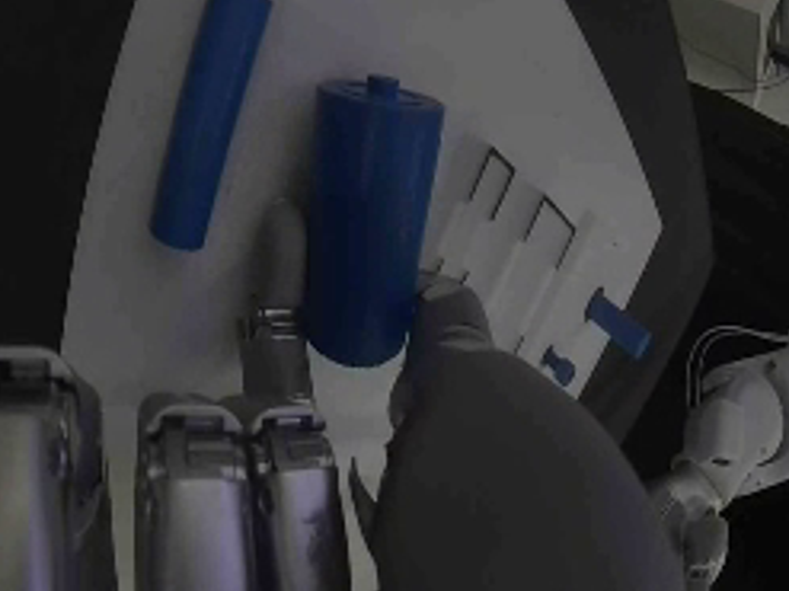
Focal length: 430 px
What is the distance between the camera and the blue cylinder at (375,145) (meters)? Depth: 0.096 m.
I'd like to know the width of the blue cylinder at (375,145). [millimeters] Roughly 29 mm.
